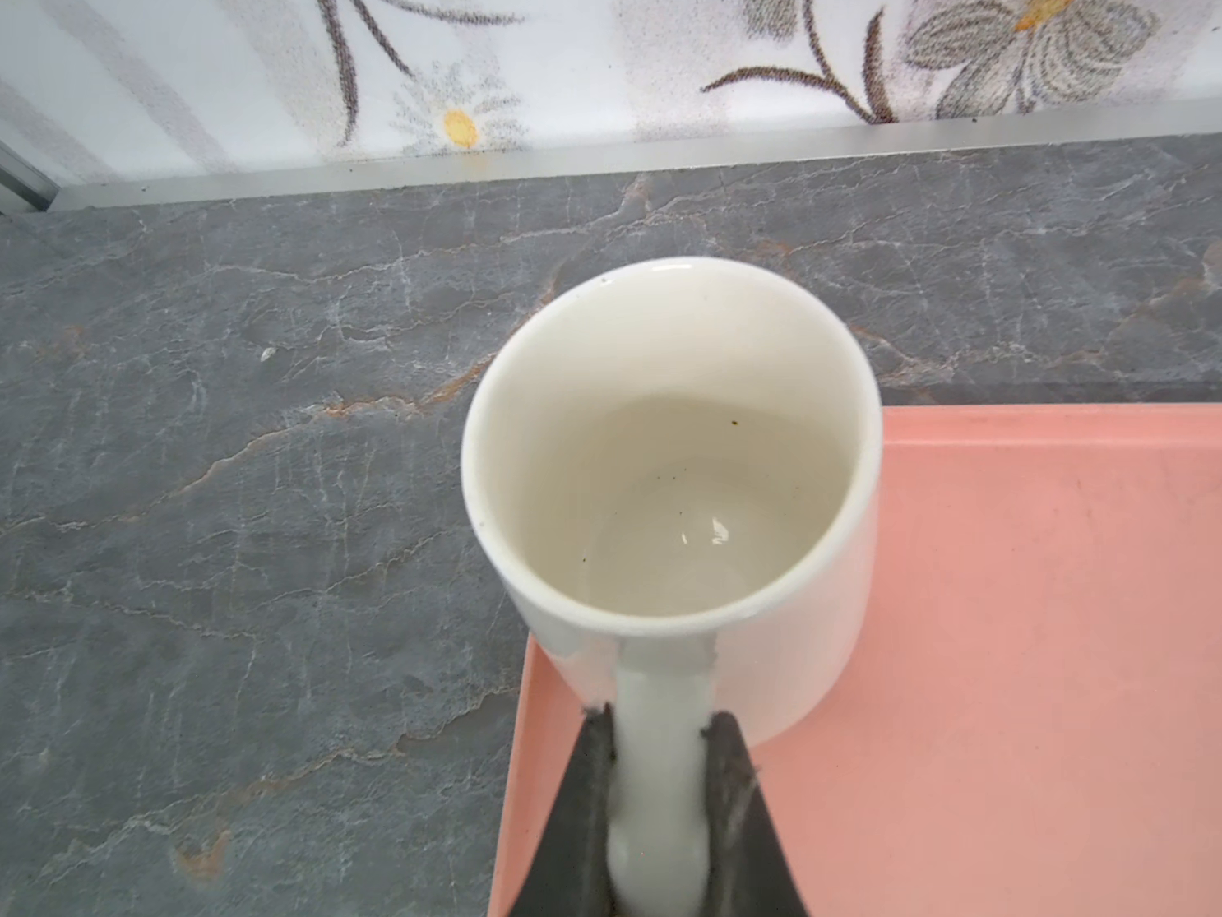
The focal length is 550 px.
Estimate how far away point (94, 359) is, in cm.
27.3
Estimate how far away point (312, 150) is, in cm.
33.0
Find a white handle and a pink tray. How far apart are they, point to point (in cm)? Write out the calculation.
White handle: pixel (656, 842), depth ≈ 6.6 cm
Pink tray: pixel (1122, 726), depth ≈ 15.0 cm
Gap across the image ≈ 13.0 cm
Depth gap = 15.0 − 6.6 = 8.4 cm
Straight-line distance = √(gap across the image² + depth gap²) = √(13.0² + 8.4²) = 15.5 cm
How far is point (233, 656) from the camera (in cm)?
20.1
